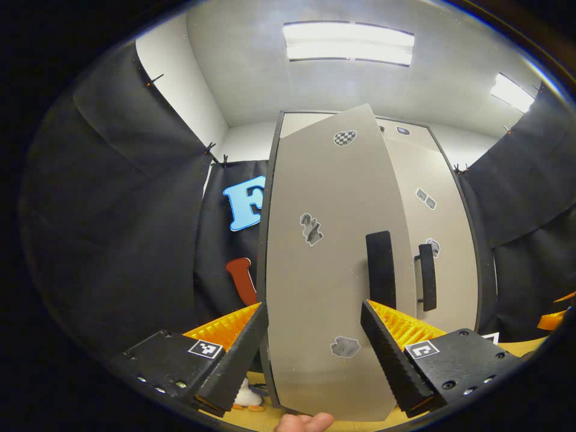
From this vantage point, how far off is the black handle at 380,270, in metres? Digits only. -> 0.269
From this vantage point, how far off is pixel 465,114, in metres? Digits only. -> 1.402
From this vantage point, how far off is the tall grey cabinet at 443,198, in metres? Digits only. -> 0.400
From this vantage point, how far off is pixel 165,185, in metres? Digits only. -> 0.825
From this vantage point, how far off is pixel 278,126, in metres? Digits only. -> 0.583
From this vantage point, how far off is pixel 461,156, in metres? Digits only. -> 1.501
